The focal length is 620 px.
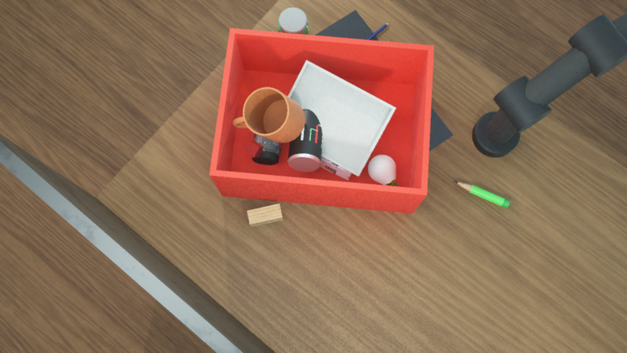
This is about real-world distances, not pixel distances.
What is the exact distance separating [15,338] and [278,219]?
1.216m

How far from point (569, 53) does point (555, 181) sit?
33.3cm

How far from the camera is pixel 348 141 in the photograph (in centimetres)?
124.1

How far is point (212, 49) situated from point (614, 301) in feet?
5.149

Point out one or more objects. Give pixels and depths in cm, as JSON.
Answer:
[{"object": "block", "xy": [254, 148], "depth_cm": 123.9}, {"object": "marker", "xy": [485, 195], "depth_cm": 128.7}, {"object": "can", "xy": [307, 146], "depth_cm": 120.7}, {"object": "tray", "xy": [342, 115], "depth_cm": 123.9}]

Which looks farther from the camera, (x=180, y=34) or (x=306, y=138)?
(x=180, y=34)

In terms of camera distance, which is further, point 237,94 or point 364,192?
point 237,94

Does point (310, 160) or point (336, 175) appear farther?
point (336, 175)

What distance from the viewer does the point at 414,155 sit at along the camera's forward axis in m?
1.258

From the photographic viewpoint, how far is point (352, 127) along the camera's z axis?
1237 mm

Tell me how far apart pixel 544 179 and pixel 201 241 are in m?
0.732

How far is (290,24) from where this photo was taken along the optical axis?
129.4 centimetres

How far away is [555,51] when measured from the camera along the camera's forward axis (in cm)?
225.2

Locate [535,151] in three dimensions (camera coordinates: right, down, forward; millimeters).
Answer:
(477, -53, 1329)

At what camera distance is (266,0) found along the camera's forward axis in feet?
7.554

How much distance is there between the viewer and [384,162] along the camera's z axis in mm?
1258

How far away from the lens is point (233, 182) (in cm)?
117.3

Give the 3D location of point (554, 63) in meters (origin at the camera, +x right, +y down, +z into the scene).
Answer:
(0.426, -0.200, 1.094)
